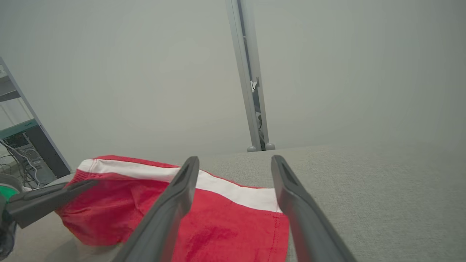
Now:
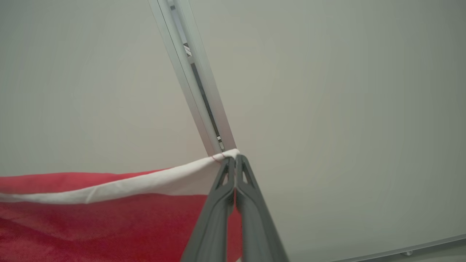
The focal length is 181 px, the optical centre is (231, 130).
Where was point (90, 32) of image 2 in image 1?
out of view
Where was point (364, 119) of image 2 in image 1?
[357, 47]
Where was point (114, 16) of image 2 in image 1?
out of view
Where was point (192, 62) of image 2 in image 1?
out of view
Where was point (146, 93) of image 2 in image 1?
[199, 14]
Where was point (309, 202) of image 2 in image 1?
[308, 113]
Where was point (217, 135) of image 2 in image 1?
[247, 54]
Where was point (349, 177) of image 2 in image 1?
[340, 94]
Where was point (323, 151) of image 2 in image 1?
[323, 71]
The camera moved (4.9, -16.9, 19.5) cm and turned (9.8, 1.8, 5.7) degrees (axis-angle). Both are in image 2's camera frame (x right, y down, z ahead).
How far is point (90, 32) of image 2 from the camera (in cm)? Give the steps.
Same point in image 1: out of view, so can't triangulate
Depth ≈ 39.3 cm
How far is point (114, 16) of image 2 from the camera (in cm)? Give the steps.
Same point in image 1: out of view, so can't triangulate
Depth ≈ 38.1 cm
